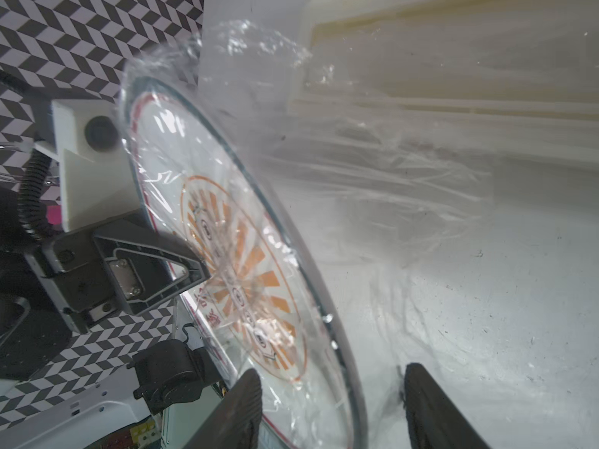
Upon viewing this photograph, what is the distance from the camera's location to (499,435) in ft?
0.616

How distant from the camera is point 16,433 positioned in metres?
0.324

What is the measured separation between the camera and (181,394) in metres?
0.378

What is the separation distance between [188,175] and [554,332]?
247 millimetres

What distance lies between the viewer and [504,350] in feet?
0.615

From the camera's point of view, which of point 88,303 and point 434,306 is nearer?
point 88,303

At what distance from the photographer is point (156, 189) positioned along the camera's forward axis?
0.490ft

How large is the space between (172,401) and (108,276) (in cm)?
27.8

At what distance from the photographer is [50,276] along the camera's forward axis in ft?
0.549

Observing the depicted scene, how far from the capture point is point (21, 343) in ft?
0.619

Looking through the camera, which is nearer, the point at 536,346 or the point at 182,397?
the point at 536,346

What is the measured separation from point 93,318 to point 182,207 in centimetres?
11.8

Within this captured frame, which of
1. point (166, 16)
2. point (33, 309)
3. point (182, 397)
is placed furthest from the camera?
point (166, 16)

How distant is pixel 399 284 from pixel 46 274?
0.271 metres

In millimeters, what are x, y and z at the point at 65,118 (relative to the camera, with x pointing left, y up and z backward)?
(140, 59, -157)

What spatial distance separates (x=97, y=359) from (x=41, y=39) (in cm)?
68.3

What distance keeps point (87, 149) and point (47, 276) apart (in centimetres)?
8.0

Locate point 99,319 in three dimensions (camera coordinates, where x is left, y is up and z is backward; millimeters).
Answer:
(145, -64, -187)

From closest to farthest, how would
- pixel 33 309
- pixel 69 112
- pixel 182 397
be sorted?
pixel 69 112 < pixel 33 309 < pixel 182 397

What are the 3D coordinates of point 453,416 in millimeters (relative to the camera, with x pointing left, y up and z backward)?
(-41, -48, -67)

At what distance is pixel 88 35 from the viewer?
1.625 ft

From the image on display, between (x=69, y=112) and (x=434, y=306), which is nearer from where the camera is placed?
(x=69, y=112)

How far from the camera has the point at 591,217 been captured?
161mm
